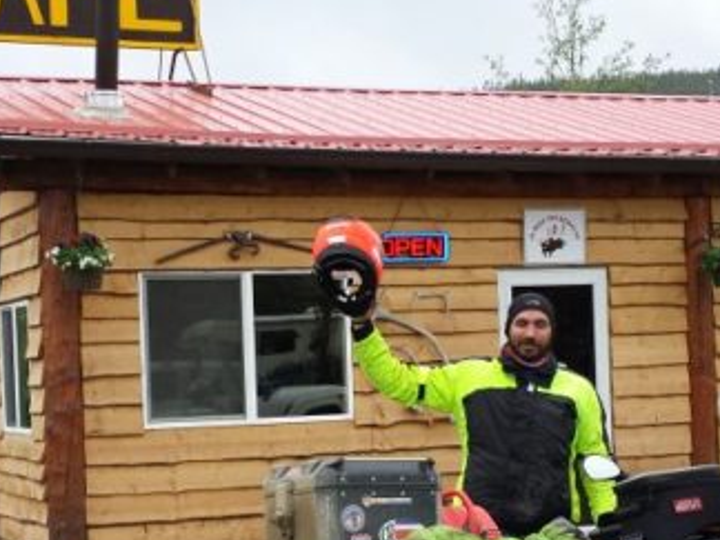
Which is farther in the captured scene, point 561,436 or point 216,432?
point 216,432

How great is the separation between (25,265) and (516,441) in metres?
6.14

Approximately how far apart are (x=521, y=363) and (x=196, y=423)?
5.53m

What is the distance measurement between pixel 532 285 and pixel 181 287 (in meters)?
2.62

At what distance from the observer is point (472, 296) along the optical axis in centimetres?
1140

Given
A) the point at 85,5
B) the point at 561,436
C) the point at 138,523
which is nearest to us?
the point at 561,436

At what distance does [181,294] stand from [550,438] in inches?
226

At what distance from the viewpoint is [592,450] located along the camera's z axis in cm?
534

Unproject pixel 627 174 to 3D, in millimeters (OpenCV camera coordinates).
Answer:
(1948, -692, 11955)

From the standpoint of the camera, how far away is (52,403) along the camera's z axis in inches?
400

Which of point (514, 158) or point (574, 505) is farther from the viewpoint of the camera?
point (514, 158)

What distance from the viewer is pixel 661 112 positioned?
49.9 ft

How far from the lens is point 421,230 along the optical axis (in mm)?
11288

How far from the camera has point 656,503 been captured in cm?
480

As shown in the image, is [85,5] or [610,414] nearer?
[610,414]

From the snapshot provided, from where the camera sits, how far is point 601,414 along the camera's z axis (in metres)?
5.44

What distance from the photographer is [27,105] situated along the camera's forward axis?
11527 millimetres

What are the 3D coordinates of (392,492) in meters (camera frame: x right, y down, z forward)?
(0.08, 0.58, 4.20)

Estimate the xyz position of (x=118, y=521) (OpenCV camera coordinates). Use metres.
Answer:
(-1.55, 1.62, 10.29)

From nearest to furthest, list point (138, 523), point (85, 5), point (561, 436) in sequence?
1. point (561, 436)
2. point (138, 523)
3. point (85, 5)

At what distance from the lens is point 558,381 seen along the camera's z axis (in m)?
5.38

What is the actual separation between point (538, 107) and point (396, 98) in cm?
132

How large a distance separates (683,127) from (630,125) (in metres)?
0.52
